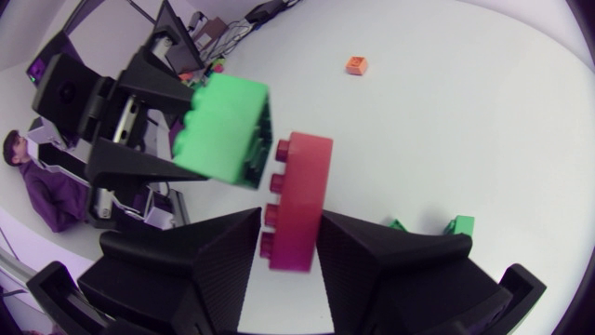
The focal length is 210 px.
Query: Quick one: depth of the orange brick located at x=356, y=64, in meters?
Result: approximately 0.354 meters
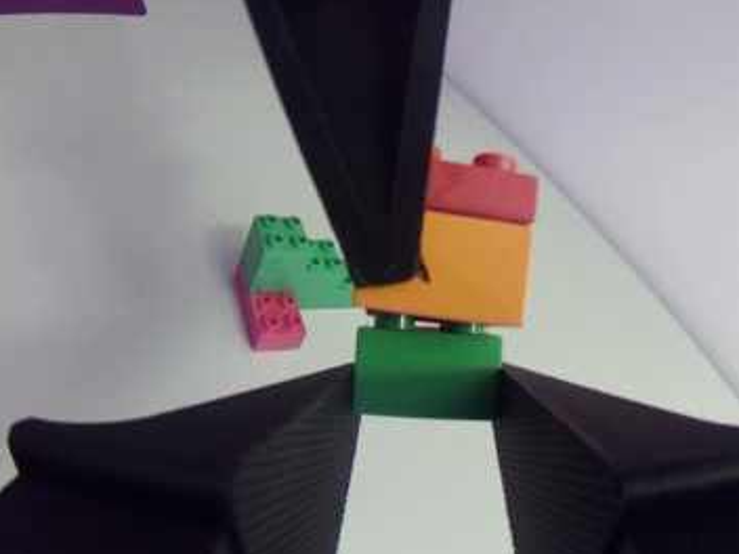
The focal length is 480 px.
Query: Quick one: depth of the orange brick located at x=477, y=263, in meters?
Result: approximately 0.085 meters
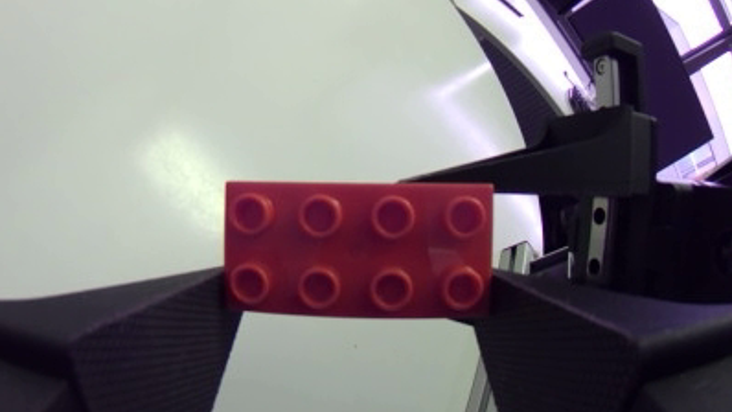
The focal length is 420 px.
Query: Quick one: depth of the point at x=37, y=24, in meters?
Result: approximately 0.206 meters
